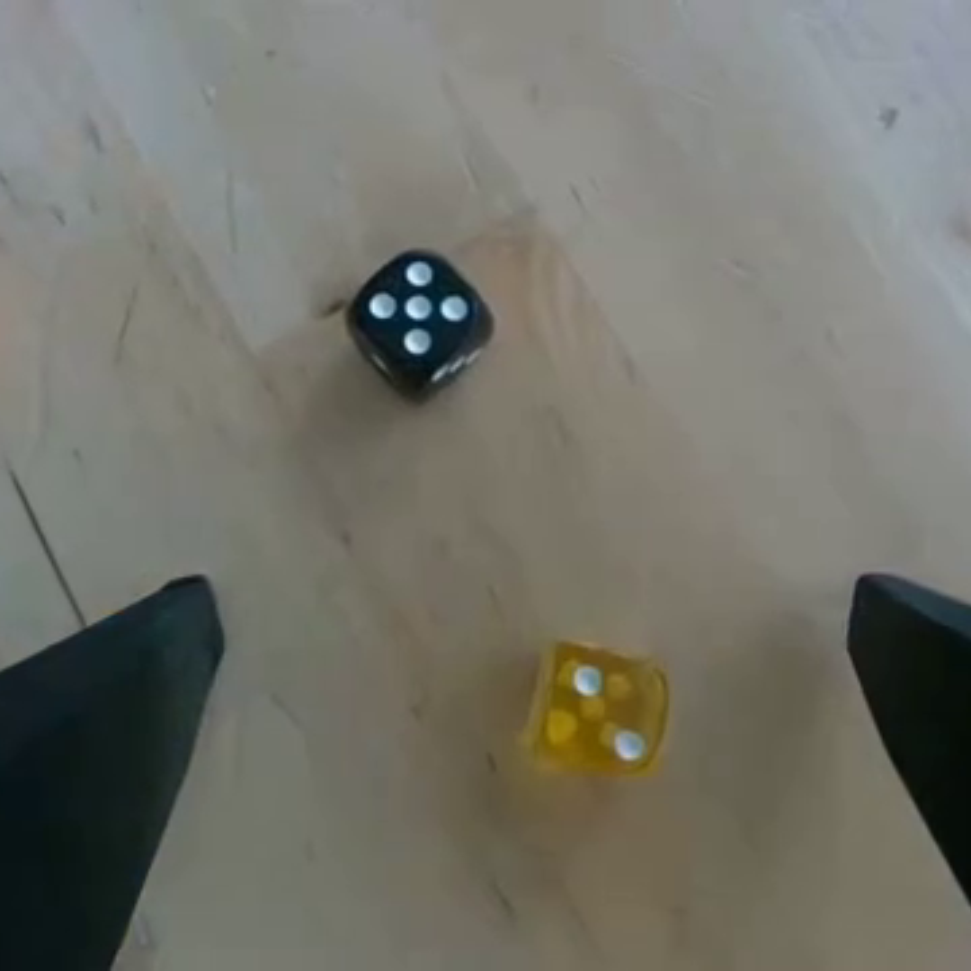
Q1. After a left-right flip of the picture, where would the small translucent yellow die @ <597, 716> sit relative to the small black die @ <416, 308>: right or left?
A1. left

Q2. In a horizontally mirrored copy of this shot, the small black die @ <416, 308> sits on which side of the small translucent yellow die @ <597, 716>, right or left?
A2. right

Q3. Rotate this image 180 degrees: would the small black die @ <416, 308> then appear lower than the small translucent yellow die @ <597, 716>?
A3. yes

